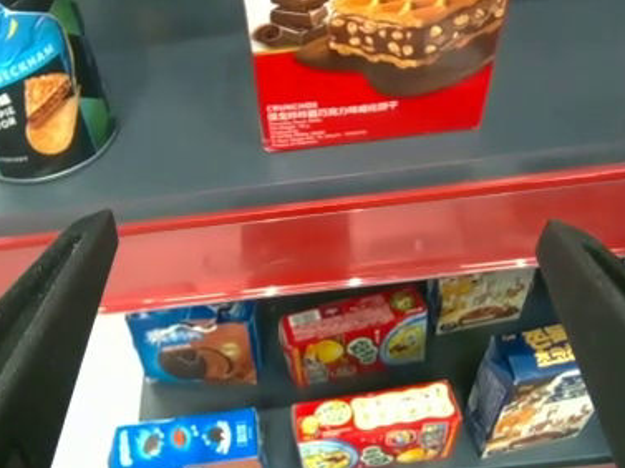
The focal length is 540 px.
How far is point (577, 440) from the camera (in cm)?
50.3
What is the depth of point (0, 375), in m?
0.083
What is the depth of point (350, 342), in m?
0.537
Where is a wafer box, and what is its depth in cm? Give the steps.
Position in the image: (373, 29)
Opposite edges: (254, 55), (494, 55)
Size in the image = 494 - 254 = 240 px
Actual size: about 9.3 cm
Depth = focal length * actual size / size in the image = 540 * 9.3 / 240 = 20.9 cm
